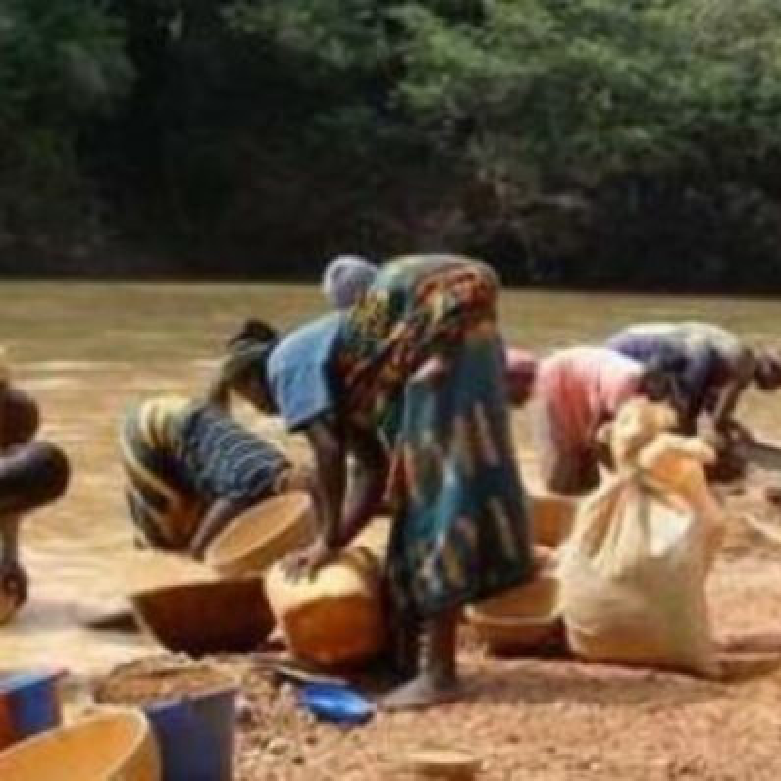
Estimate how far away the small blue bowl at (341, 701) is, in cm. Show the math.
Edges: (298, 701), (375, 707)
Physical size ≈ 19.9 cm
Size in pixels = √((375 − 298)² + (707 − 701)²) = 77 px
Focal length ≈ 3430 px
Depth = focal length × physical size ÷ size in pixels = 3430 × 19.9 ÷ 77 = 886.5 cm
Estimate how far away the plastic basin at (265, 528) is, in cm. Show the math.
Edges: (204, 565), (310, 501)
Physical size ≈ 42.0 cm
Size in pixels = √((310 − 204)² + (565 − 501)²) = 124 px
Depth = focal length × physical size ÷ size in pixels = 3430 × 42.0 ÷ 124 = 1161.8 cm
